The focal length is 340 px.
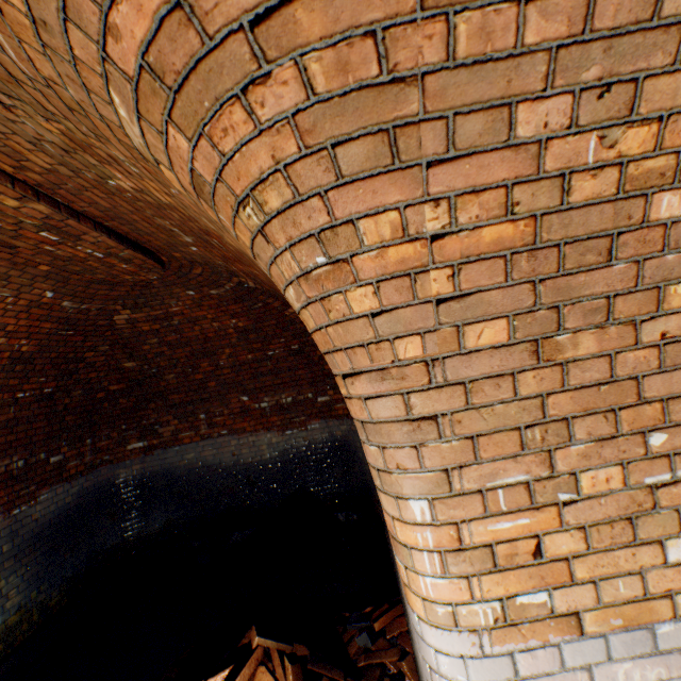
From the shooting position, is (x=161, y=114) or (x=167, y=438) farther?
(x=167, y=438)

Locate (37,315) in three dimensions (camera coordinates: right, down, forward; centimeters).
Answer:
(-357, -29, 401)

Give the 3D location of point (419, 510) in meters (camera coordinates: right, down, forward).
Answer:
(0.27, 0.58, 1.16)

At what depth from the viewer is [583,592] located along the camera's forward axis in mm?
1134

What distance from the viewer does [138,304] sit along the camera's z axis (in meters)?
4.93

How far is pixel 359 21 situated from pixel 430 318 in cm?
73

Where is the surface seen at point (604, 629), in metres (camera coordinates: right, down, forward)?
(0.88, 0.96, 1.13)

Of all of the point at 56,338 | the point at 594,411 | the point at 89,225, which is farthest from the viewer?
the point at 56,338

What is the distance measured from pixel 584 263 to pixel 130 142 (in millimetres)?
1568

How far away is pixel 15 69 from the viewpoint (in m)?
1.13

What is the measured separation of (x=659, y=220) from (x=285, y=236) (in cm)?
109

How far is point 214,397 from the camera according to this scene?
20.0ft

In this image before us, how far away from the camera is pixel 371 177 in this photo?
34.9 inches

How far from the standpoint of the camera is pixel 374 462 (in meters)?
1.26

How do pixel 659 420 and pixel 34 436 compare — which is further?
pixel 34 436

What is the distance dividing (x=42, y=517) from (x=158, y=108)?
600 cm

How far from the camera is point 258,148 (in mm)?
900

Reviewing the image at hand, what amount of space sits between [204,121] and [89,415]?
6.32m

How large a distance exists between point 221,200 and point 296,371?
16.6 ft

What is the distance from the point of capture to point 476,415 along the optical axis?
1.10m

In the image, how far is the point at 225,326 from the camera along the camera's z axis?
557 centimetres

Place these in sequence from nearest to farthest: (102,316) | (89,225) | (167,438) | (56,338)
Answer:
(89,225)
(56,338)
(102,316)
(167,438)

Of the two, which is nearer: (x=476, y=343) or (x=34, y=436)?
(x=476, y=343)
